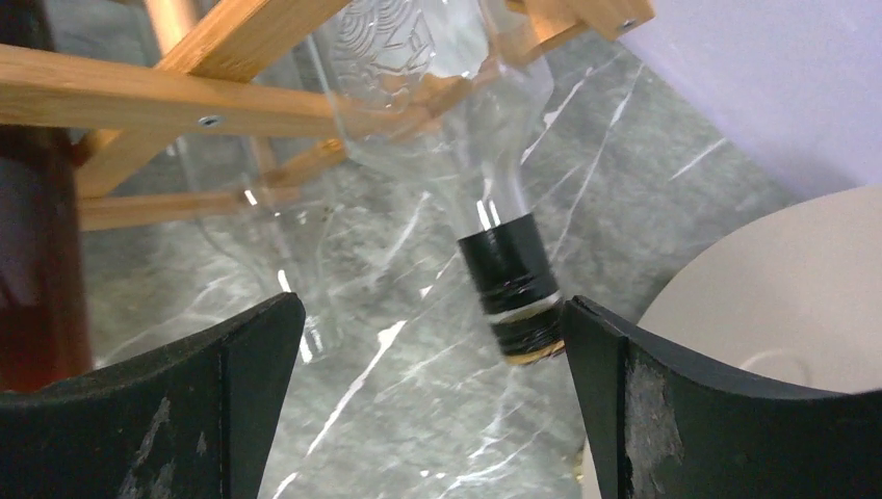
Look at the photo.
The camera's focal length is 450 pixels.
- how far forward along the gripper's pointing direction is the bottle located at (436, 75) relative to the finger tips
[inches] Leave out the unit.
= 2.3
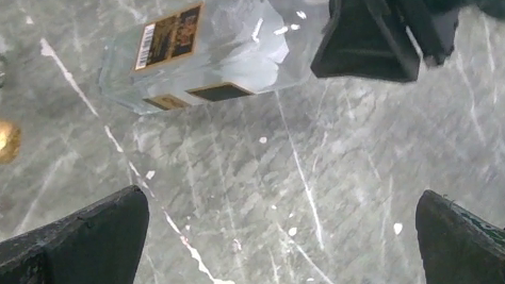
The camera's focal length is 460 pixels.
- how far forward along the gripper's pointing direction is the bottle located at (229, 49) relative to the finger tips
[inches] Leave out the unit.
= 6.6
